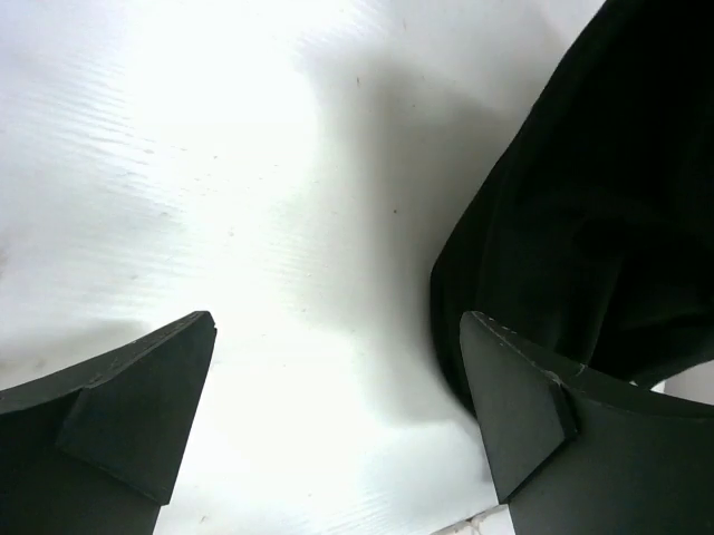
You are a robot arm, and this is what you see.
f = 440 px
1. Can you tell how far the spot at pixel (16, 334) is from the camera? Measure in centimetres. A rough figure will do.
15
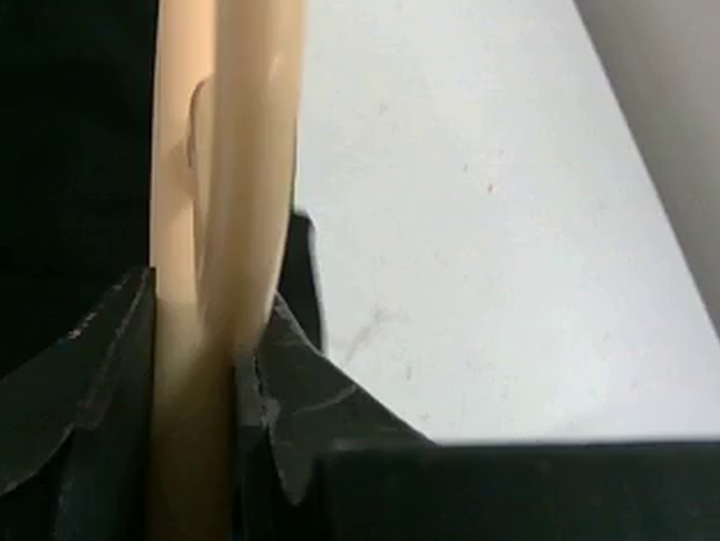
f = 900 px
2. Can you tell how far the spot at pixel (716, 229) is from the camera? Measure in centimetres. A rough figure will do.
69
